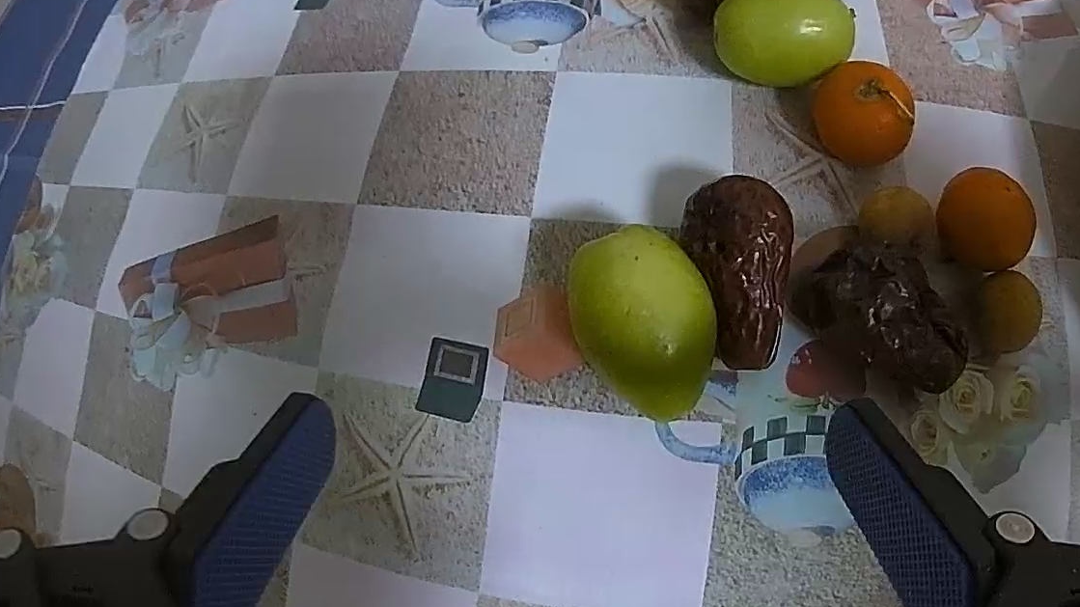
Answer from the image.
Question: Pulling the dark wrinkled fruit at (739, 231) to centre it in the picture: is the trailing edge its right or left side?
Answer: right

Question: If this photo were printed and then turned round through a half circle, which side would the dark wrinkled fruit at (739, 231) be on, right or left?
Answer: left

